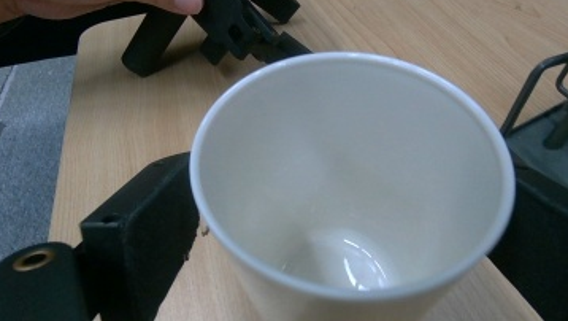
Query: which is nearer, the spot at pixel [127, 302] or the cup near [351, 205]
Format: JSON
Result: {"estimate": "spot at pixel [127, 302]"}
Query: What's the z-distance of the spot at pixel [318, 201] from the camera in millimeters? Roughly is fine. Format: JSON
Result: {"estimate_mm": 139}
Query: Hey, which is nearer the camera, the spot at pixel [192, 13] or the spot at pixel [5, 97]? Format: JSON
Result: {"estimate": "spot at pixel [192, 13]"}
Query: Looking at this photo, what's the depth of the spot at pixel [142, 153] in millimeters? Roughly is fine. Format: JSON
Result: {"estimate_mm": 225}
